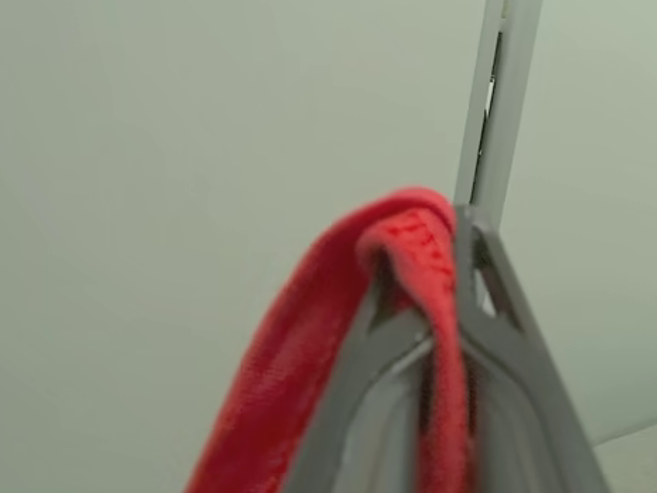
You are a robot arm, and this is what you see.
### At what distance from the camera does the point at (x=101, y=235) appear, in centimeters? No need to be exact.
59 cm

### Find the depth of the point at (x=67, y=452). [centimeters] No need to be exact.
63 cm

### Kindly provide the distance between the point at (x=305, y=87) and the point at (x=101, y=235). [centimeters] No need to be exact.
22 cm

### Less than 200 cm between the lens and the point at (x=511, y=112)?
Yes

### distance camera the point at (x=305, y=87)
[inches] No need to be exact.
25 in

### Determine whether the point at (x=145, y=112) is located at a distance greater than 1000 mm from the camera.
No

